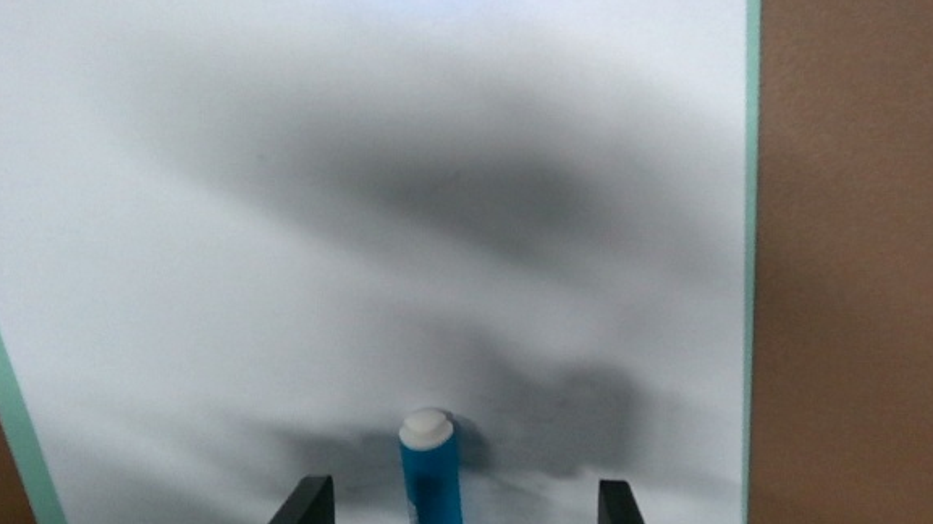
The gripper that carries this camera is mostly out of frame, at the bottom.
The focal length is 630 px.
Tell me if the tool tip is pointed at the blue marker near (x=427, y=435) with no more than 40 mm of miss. Yes.
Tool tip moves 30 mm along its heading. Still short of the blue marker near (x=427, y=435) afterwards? No.
